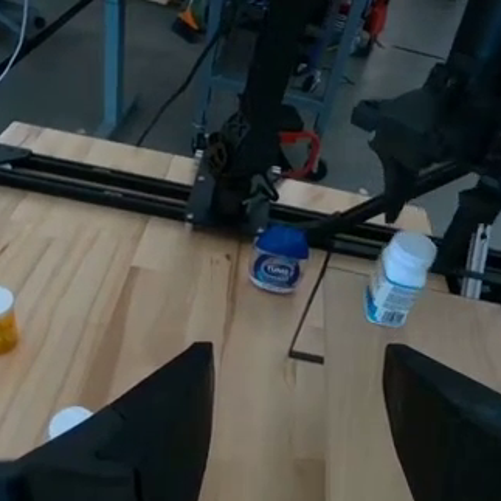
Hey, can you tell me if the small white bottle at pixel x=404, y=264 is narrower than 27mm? no
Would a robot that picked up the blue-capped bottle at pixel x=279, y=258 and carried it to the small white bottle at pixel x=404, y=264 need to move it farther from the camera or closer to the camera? closer
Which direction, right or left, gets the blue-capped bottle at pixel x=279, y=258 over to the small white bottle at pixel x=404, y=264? right
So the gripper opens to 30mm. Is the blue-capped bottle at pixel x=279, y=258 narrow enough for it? no
